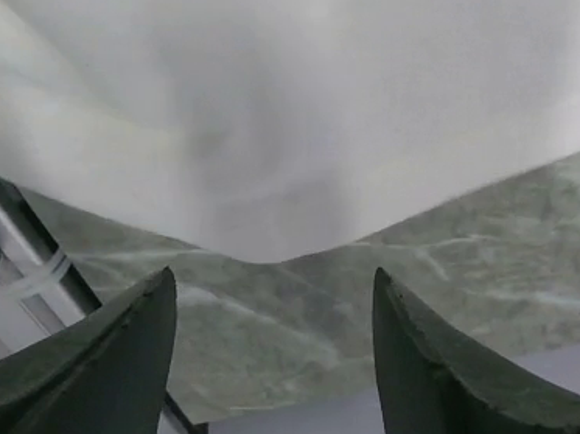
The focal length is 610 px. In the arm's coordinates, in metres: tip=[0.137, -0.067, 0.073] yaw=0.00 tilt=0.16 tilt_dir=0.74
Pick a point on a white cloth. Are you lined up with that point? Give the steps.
White cloth: pixel (255, 49)
Going straight down, the gripper lands at: (254, 122)
Gap right in the image ≈ 0.002 m
Gap up in the image ≈ 0.026 m
Image right, in the arm's axes = (cos(yaw), sin(yaw)) = (cos(0.00), sin(0.00)) = (1.000, 0.000)
Image up, in the arm's axes = (-sin(yaw), cos(yaw)) = (0.000, 1.000)
Move = gap right · image right + gap up · image up = 0.002 · (1.000, 0.000) + 0.026 · (0.000, 1.000) = (0.002, 0.026) m
Target = tip + move = (0.137, -0.067) + (0.002, 0.026) = (0.139, -0.041) m
Length of the move = √(0.002² + 0.026²) = 0.026 m
Lined up (within 0.02 m)? 0.026 ≥ 0.02, so no
